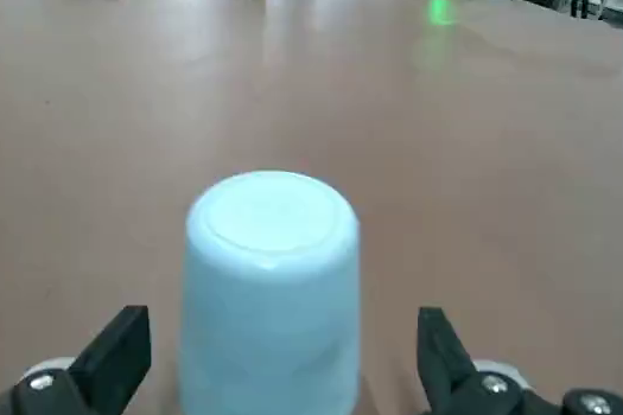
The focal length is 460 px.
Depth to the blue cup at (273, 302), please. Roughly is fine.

0.14 metres

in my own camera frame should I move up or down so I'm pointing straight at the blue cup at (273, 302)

Up

